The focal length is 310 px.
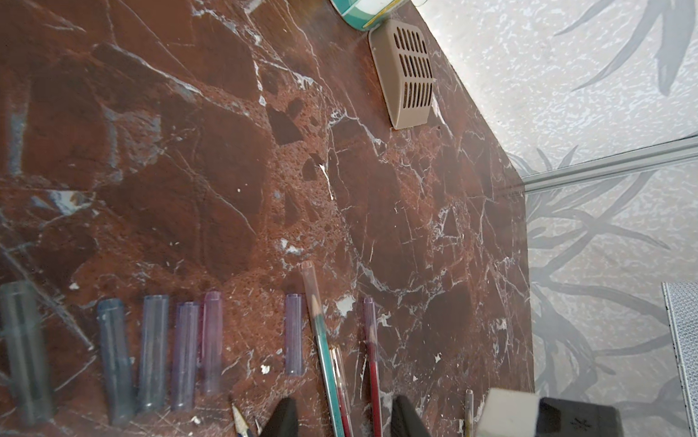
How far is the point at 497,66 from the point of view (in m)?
0.531

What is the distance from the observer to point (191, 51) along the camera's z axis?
0.176m

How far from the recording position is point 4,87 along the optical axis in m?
0.117

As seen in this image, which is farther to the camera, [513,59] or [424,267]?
[513,59]

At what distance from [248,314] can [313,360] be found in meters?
0.059

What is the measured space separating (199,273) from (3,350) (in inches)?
2.85

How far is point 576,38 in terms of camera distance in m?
0.476

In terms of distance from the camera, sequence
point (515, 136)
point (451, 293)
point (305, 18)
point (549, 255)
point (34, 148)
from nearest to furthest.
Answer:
1. point (34, 148)
2. point (305, 18)
3. point (451, 293)
4. point (515, 136)
5. point (549, 255)

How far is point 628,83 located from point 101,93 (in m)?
0.710

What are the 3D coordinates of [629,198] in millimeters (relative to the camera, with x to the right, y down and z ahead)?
(590, -37, 660)

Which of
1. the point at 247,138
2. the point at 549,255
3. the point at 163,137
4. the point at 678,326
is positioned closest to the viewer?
the point at 163,137

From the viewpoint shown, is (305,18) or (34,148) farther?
(305,18)

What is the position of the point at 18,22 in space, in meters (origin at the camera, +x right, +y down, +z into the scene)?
(-0.131, -0.073, 0.124)

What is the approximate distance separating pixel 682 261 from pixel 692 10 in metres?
0.399

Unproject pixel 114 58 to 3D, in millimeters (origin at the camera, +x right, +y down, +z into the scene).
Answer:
(-110, -70, 146)

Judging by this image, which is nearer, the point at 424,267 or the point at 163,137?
the point at 163,137

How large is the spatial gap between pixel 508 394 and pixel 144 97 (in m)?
0.211

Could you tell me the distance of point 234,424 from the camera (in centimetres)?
15.7

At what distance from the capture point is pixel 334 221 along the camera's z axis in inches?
9.46

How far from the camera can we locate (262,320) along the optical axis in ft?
0.592

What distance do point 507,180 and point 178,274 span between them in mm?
646

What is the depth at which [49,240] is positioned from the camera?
0.387 ft

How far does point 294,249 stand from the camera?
20.7cm
